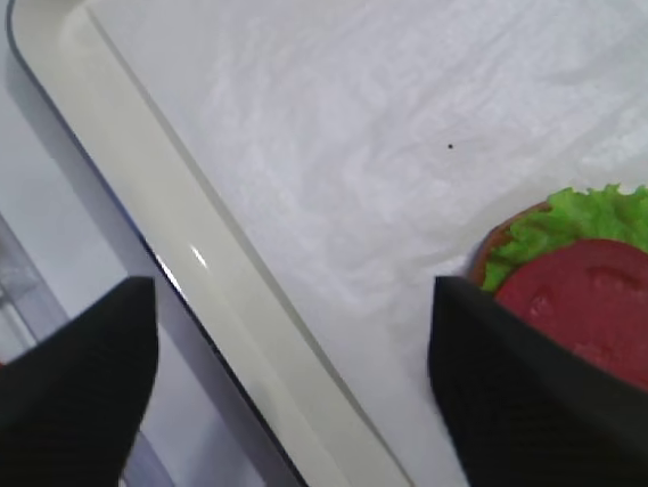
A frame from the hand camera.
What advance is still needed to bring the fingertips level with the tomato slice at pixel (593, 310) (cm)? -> approx. 7.2 cm
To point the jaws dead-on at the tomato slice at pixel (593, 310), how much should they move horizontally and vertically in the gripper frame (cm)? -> 11.0 cm to the right, then 4.7 cm down
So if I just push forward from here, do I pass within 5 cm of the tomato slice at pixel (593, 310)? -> no
